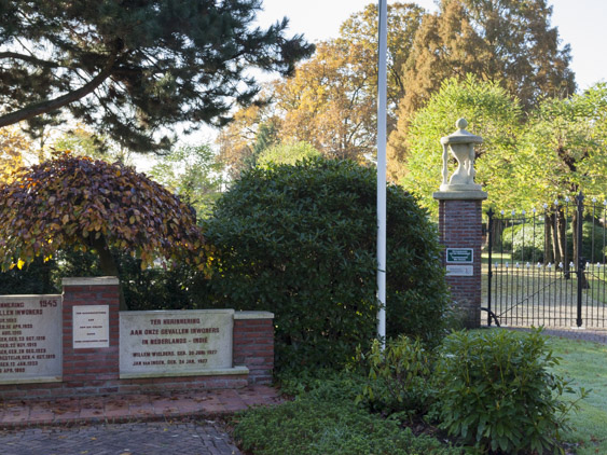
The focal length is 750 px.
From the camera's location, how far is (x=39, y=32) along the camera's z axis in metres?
10.8

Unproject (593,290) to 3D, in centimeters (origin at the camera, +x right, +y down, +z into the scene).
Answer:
(960, 210, 2478)

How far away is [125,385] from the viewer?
7792mm

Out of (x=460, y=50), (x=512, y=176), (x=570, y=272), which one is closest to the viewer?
(x=570, y=272)

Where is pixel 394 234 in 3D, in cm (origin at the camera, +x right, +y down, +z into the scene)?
(108, 9, 894)

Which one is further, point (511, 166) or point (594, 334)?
point (511, 166)

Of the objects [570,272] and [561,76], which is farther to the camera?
[561,76]

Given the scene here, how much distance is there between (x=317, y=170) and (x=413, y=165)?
18.2 meters

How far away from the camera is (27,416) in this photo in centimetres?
686

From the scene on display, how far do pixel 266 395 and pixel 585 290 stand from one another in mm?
20138

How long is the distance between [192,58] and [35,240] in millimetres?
5135

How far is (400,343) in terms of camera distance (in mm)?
6988

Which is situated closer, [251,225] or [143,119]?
[251,225]

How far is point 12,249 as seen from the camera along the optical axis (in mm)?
7629

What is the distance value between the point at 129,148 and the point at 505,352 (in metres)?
9.62

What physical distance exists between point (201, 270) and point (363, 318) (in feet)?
6.47

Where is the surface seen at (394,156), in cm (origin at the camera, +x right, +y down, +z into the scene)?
(432, -335, 3585)

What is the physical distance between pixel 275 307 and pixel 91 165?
2.57 m

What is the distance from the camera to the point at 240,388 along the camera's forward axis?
8057mm

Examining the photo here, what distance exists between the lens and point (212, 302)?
8.83m

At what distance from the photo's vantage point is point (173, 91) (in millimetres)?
12357

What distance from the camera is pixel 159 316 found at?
798 centimetres

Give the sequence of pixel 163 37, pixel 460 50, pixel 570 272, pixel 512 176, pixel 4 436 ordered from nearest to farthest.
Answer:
1. pixel 4 436
2. pixel 163 37
3. pixel 570 272
4. pixel 512 176
5. pixel 460 50
